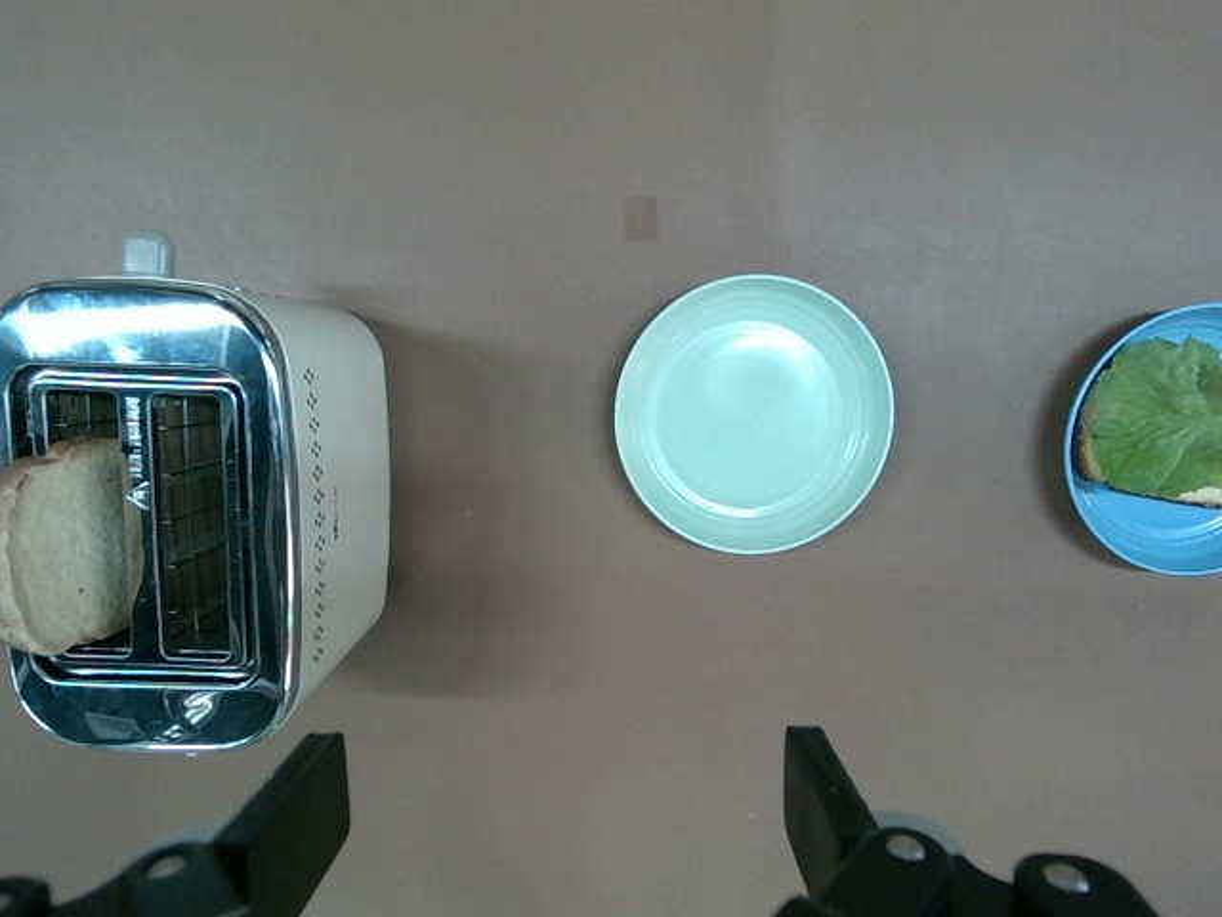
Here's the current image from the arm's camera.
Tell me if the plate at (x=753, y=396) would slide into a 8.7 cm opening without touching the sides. nope
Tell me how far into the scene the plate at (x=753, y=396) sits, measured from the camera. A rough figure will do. approximately 54 cm
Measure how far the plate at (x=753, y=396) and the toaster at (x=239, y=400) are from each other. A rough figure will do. approximately 34 cm
